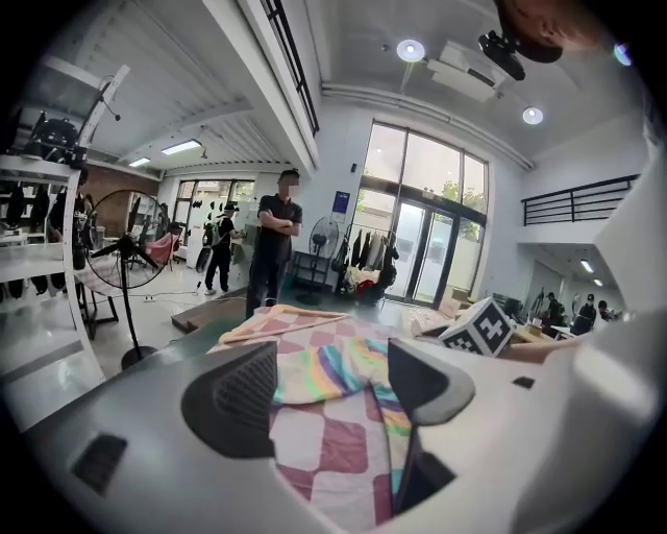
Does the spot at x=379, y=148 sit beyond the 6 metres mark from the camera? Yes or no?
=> no
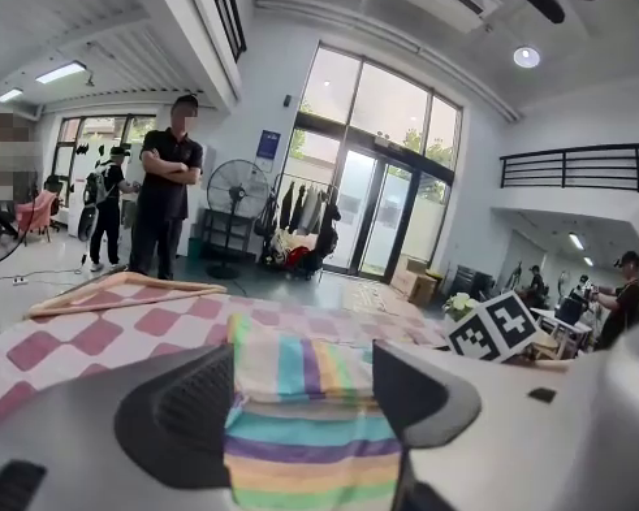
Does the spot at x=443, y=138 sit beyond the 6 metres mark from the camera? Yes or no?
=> no
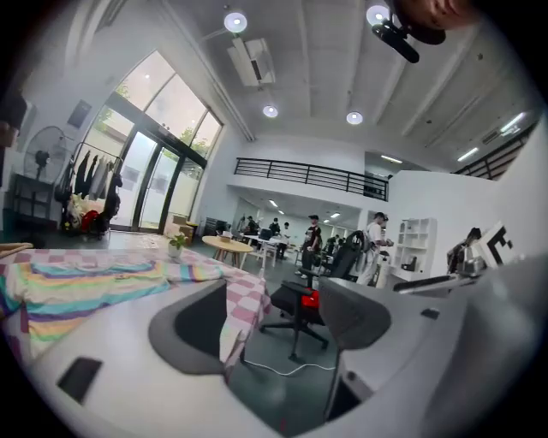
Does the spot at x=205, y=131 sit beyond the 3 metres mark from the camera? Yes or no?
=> yes
